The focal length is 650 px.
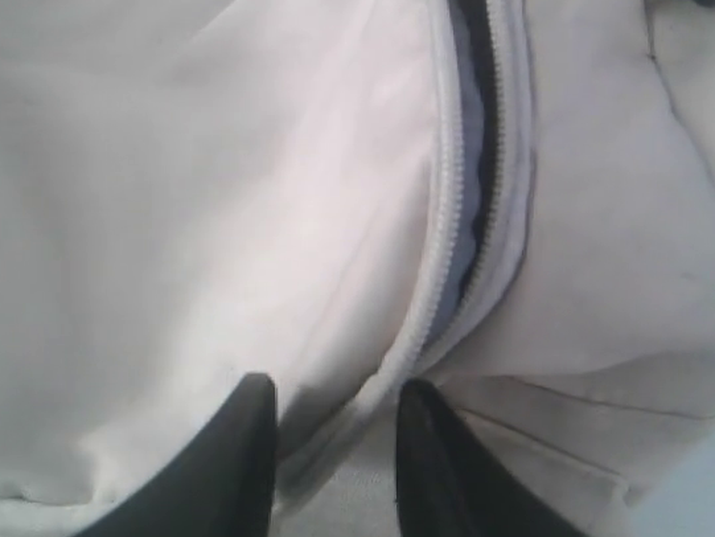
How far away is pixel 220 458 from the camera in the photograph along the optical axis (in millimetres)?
86

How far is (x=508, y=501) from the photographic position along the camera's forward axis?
8.1cm

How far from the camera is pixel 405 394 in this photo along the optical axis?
0.364ft

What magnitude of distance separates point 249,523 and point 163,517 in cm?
2.2

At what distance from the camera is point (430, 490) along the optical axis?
9.0 cm

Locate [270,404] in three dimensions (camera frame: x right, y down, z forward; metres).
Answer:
(-0.014, 0.022, 0.106)

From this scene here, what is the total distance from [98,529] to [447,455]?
0.04 metres

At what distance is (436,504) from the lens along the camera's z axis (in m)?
0.09

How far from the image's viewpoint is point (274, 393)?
0.11 meters

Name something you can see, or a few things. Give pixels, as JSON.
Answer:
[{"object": "partly open zipper", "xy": [479, 135]}]

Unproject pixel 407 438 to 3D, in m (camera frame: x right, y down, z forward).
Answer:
(0.008, 0.027, 0.104)

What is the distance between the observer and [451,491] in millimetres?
82

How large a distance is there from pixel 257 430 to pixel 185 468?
14 mm

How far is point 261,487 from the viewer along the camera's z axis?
0.10 meters

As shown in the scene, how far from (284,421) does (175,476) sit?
43 millimetres
